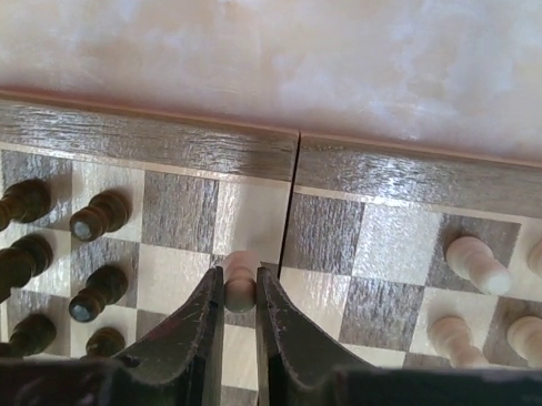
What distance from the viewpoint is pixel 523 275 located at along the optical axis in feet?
0.568

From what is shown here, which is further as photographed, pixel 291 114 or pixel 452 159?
pixel 291 114

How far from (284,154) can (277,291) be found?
6.3 cm

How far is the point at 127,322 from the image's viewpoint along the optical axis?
185 mm

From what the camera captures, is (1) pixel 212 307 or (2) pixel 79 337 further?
(2) pixel 79 337

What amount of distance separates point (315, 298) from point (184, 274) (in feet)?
0.181

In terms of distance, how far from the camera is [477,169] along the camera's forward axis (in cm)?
16.4

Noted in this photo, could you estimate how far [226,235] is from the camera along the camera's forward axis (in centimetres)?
17.3

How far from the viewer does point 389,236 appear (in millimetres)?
171

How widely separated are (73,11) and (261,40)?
0.080 metres

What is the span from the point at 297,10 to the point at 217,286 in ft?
0.387

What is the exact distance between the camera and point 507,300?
176mm

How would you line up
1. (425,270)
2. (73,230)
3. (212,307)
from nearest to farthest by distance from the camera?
(212,307), (73,230), (425,270)

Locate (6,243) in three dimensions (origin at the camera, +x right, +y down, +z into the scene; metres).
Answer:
(-0.113, 0.017, 0.179)

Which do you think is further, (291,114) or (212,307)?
(291,114)

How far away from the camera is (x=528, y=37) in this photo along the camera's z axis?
0.176 meters

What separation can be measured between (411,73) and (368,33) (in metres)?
0.024

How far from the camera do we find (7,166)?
0.563 feet

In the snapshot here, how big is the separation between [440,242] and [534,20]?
94 mm

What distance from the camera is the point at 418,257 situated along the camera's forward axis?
0.173 m

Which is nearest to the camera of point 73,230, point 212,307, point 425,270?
point 212,307

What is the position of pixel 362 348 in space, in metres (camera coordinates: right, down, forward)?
(0.039, 0.062, 0.183)

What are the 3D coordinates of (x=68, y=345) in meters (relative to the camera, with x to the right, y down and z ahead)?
(-0.092, 0.065, 0.190)
